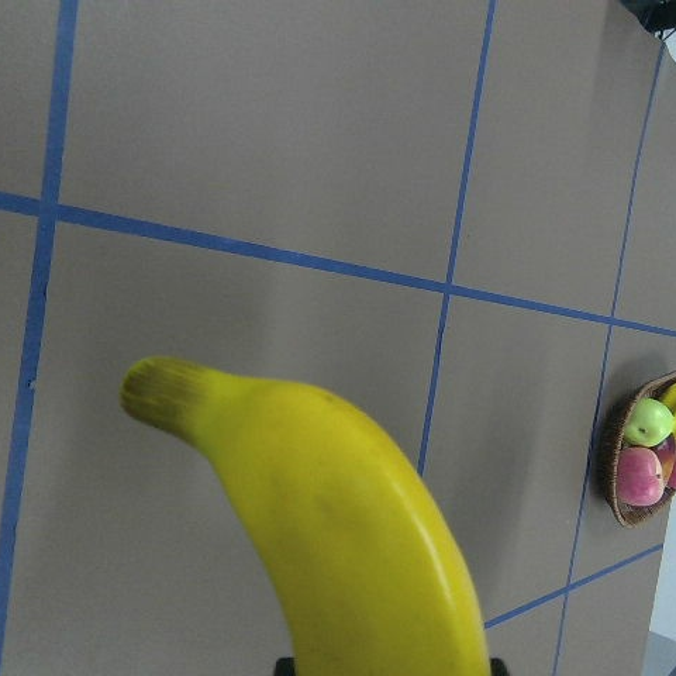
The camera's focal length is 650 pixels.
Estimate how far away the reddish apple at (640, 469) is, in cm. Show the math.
Actual span ≈ 8.3 cm
Edge pixels: (640, 447), (640, 506)
Span in pixels = 506 - 447 = 59 px
Depth = focal length × actual span / span in pixels = 650 × 8.3 / 59 = 91.4 cm
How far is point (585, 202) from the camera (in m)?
0.834
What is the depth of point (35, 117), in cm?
36.8
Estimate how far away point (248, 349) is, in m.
0.494
